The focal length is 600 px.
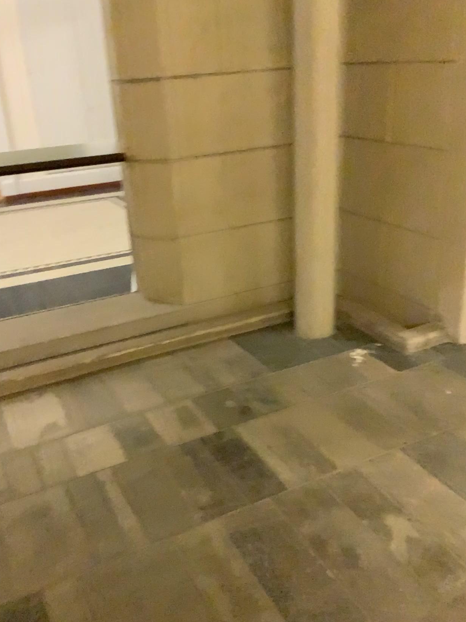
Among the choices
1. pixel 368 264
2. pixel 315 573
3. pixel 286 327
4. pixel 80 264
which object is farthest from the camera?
pixel 80 264

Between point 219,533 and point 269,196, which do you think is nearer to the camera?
point 219,533

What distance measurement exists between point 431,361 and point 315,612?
156 centimetres

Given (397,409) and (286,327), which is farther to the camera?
(286,327)

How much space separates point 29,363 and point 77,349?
0.24 metres

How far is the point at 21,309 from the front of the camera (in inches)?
150

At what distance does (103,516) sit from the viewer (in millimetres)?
1997

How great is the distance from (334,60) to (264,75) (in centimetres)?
53

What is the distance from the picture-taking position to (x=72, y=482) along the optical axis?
2174 mm

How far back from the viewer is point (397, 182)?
322 centimetres

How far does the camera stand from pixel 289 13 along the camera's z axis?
3.09 meters

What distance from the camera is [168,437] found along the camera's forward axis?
2422 mm

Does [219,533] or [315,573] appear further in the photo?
[219,533]

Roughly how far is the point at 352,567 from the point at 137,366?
1.59 meters

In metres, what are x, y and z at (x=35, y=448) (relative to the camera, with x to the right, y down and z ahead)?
(-0.79, 0.55, 2.39)

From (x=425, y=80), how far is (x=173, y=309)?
5.71 ft

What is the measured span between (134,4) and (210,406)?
1.92 metres

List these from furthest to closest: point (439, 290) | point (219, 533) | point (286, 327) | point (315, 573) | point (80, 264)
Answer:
point (80, 264) > point (286, 327) > point (439, 290) > point (219, 533) > point (315, 573)

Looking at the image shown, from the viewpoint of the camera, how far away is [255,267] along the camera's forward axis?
3.53 m

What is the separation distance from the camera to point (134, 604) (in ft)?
5.45

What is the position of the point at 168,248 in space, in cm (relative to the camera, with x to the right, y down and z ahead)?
(-36, -35, 330)

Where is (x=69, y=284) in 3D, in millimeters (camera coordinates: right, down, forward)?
(-1150, -185, 4228)

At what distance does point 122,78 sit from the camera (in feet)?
9.88
